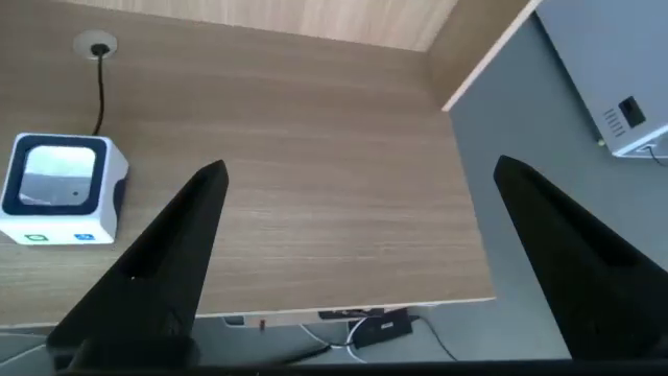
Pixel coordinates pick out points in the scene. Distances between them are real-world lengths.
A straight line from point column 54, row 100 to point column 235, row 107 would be 0.24 m long.
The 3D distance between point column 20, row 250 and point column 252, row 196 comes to 0.27 m.
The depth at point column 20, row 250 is 0.38 m.
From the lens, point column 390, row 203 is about 0.52 m away.
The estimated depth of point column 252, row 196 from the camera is 0.47 m.
